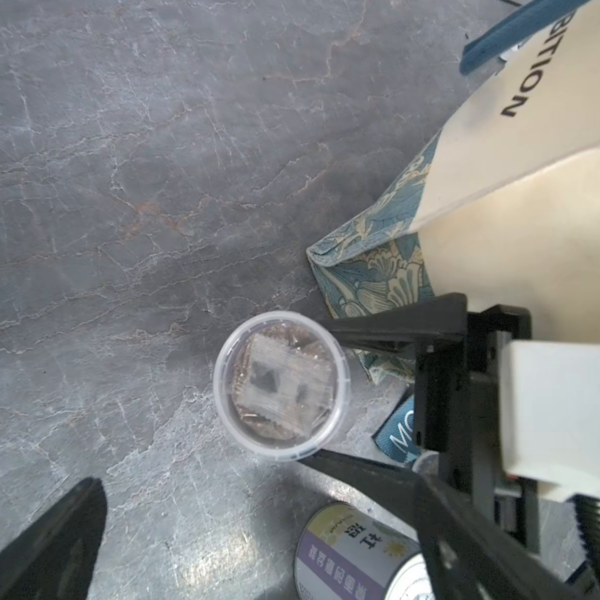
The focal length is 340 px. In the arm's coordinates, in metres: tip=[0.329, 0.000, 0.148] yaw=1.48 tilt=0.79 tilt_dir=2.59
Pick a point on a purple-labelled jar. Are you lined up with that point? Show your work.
Purple-labelled jar: pixel (350, 558)
Going straight down, the gripper lands at: (170, 431)
Gap right in the picture ≈ 0.105 m
Gap up in the picture ≈ -0.071 m
Picture right, in the arm's axes = (cos(yaw), sin(yaw)) = (cos(1.48), sin(1.48)) = (0.091, 0.996)
Picture up, in the arm's axes = (-sin(yaw), cos(yaw)) = (-0.996, 0.091)
Move = gap right · picture right + gap up · picture up = 0.105 · (0.091, 0.996) + (-0.071) · (-0.996, 0.091) = (0.080, 0.098) m
New position = tip + move = (0.329, 0.000) + (0.080, 0.098) = (0.409, 0.098) m
Length of the move = √(0.080² + 0.098²) = 0.127 m
Lined up (within 0.02 m)? 0.127 ≥ 0.02, so no
